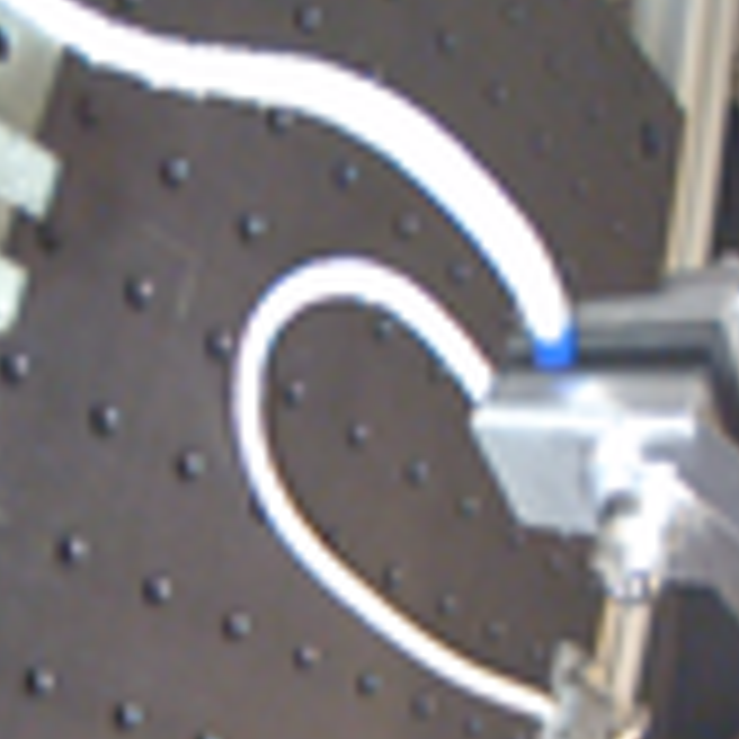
Of the spot at pixel (120, 556) and the spot at pixel (387, 547), the one farther from the camera is the spot at pixel (387, 547).
Of the spot at pixel (414, 538) and the desk @ (164, 690), the one farther from the camera is the spot at pixel (414, 538).
Of the spot at pixel (200, 31) and the spot at pixel (22, 173), the one farther from the camera is the spot at pixel (200, 31).
Seen from the camera, the spot at pixel (164, 111) lies at a depth of 0.23 meters.
